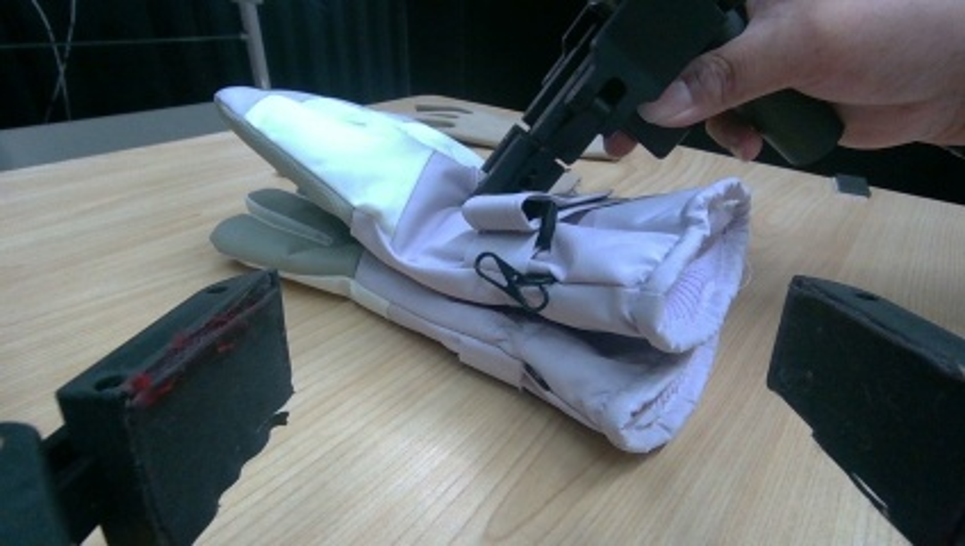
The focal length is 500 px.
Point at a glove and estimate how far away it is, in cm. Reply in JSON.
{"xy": [624, 267], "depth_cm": 14.6}
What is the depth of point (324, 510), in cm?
14.4
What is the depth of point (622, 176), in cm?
40.2
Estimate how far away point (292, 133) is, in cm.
21.1
